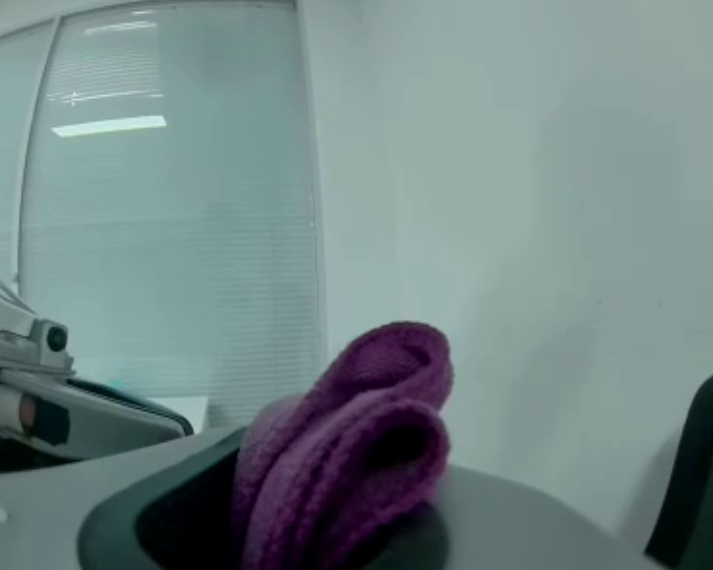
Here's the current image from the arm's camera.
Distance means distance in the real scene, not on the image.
Input: Now find how far the spot at pixel (482, 352) is from the spot at pixel (468, 420). No need to be exact.
Output: ~0.20 m
Input: Estimate depth: the spot at pixel (87, 315). No need to be exact.
Output: ~0.72 m
Input: Out of the spot at pixel (514, 93) and the spot at pixel (482, 352), which is closer in?
Output: the spot at pixel (514, 93)
Input: What is the distance between the camera and the spot at pixel (192, 188)? No need to be exact.
Output: ~0.87 m
Input: What distance separates the spot at pixel (468, 420) from the camera? No need to be exact.
Output: ~0.79 m
